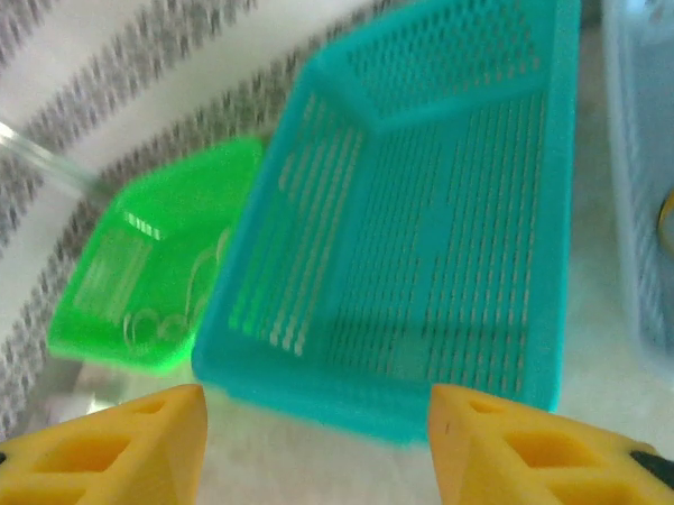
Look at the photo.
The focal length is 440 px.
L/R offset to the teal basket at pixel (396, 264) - Right 7 centimetres.
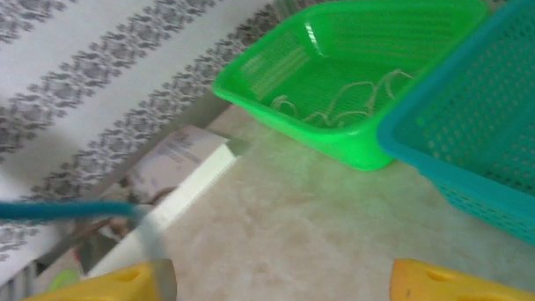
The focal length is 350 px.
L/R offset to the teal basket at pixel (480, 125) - Right 20 centimetres.
